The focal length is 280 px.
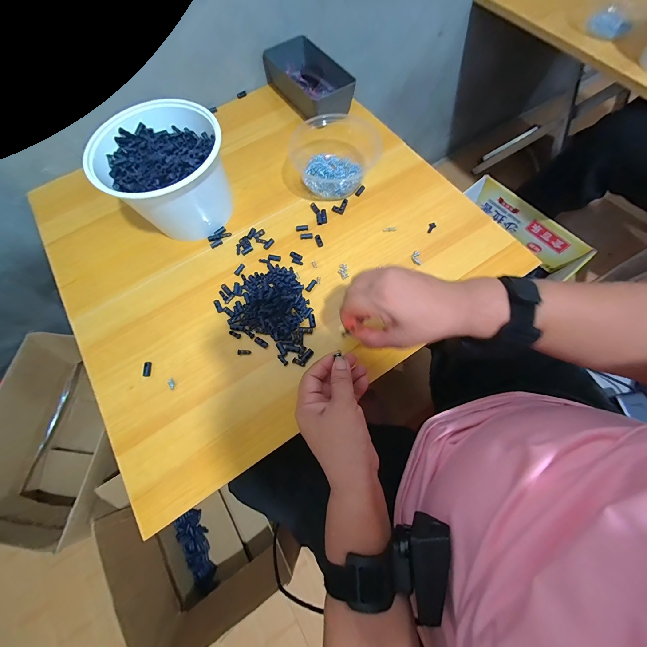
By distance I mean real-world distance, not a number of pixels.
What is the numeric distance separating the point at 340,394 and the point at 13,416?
37.00 inches

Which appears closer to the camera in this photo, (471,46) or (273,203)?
(273,203)

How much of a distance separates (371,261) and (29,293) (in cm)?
73.7

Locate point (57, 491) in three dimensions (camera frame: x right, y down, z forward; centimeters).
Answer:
(-70.8, 44.7, 73.1)

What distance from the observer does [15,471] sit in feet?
2.226

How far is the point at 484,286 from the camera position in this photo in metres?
0.253

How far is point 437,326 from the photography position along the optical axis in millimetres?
251

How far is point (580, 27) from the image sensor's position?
565mm

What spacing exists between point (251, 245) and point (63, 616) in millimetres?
994

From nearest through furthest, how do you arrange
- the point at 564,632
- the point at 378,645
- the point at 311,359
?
the point at 564,632 → the point at 378,645 → the point at 311,359

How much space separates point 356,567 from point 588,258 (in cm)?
98.0

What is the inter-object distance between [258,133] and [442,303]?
0.498 meters

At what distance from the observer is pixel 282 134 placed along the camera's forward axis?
519 millimetres

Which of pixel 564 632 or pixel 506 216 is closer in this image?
pixel 564 632

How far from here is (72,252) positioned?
1.408 ft

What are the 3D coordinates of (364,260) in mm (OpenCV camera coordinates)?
(59, -92, 400)

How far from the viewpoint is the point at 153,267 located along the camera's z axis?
0.417 m

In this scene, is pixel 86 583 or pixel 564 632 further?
pixel 86 583

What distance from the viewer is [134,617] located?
45.9cm

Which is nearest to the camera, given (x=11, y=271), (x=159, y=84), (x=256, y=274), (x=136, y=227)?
(x=256, y=274)

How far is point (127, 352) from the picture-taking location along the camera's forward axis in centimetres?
36.7

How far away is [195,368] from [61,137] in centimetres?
44.3

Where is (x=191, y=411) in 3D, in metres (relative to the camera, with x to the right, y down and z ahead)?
(-0.161, 0.107, 0.336)
